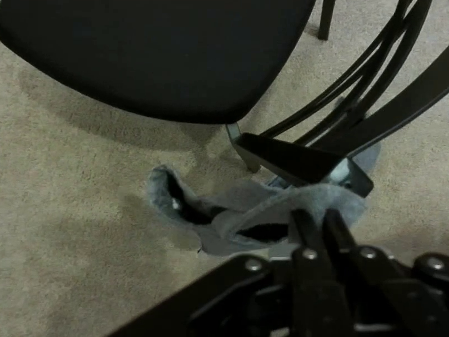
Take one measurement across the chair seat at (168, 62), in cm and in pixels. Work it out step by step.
Actual size ≈ 40.1 cm
Edges: (28, 62), (285, 62)
Size in pixels = 285 - 28 = 257 px
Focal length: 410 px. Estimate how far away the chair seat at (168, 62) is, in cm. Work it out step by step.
Depth = focal length * actual size / size in pixels = 410 * 40.1 / 257 = 64.0 cm
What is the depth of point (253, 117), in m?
1.090
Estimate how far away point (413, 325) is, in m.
0.088
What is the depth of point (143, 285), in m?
1.125
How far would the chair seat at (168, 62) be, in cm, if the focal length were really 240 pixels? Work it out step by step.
Depth = focal length * actual size / size in pixels = 240 * 40.1 / 257 = 37.4 cm
